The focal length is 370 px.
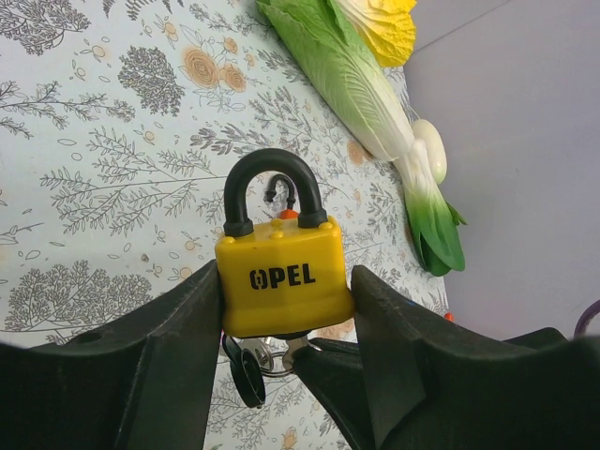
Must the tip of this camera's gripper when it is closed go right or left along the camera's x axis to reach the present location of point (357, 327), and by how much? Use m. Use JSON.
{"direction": "right", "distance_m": 0.025}

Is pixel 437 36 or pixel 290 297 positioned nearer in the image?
pixel 290 297

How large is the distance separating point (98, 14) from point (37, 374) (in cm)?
33.2

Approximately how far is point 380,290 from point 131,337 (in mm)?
70

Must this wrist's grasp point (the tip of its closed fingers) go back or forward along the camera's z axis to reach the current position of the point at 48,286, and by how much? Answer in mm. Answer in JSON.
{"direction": "forward", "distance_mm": 82}

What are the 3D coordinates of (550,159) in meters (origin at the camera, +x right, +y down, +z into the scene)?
(0.434, -0.115, 0.612)

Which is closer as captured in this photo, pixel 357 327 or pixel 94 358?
pixel 94 358

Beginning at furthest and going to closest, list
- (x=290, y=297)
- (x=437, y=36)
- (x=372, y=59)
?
(x=437, y=36), (x=372, y=59), (x=290, y=297)

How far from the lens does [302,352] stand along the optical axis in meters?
0.16

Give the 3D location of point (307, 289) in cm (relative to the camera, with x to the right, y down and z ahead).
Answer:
(0.5, 2.1, 12.5)

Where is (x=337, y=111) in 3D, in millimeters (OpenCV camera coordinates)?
(62, -161, 503)

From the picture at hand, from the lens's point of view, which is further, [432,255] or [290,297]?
[432,255]

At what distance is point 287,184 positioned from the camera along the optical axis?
0.41m

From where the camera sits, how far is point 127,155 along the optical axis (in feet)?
0.94

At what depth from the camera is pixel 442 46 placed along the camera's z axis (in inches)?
28.78

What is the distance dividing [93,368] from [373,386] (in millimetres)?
83

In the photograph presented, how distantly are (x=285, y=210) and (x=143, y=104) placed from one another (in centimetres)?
16.9

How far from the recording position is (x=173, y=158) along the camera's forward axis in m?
0.32

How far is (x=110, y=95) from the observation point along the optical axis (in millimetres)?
284

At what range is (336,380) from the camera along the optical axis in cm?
15.4

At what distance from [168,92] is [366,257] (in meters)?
0.33

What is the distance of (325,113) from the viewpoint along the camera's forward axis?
1.650 ft

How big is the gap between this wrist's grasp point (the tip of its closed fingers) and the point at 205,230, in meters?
0.19

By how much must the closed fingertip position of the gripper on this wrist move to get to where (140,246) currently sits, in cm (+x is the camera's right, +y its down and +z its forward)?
(-11.5, -0.4, 13.1)

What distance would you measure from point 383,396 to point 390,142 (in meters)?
0.48

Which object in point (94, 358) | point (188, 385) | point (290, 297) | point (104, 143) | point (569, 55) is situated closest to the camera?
point (94, 358)

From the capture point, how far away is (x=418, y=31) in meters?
0.75
